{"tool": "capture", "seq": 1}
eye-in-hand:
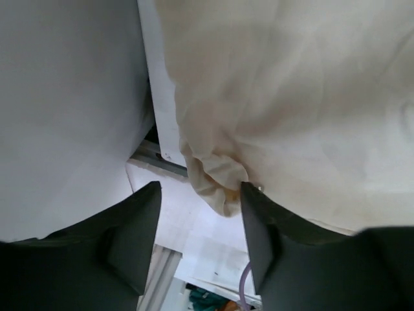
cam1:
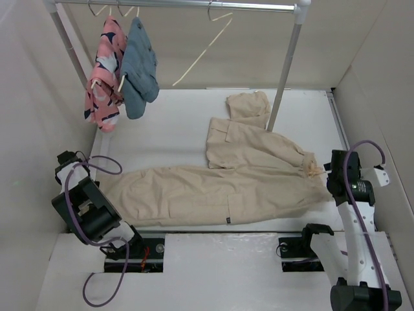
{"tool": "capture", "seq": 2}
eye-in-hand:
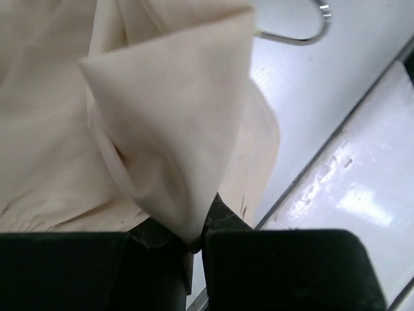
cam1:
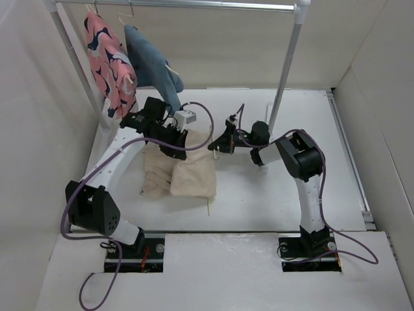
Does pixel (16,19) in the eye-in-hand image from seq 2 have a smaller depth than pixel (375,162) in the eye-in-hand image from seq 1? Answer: No.
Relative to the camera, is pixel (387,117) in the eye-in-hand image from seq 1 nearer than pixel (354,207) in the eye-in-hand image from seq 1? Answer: Yes.
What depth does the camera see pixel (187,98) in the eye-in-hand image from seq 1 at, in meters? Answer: About 0.138 meters.
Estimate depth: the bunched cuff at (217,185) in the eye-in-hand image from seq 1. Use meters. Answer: About 0.175 meters.
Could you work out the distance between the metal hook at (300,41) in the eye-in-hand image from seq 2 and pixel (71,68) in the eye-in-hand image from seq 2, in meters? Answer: About 0.280 meters.
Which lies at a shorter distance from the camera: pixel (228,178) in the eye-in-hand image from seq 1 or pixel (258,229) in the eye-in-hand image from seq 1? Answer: Pixel (258,229) in the eye-in-hand image from seq 1.
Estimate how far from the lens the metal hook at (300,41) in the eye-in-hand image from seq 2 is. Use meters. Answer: About 0.335 meters.
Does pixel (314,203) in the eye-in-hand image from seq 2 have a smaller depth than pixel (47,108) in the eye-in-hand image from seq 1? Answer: No.
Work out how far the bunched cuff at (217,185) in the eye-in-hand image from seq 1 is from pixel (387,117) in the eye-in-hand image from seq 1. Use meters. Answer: About 0.104 meters.
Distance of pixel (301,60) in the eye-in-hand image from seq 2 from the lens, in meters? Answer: About 0.343 meters.
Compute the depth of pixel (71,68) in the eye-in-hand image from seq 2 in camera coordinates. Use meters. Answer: About 0.252 meters.
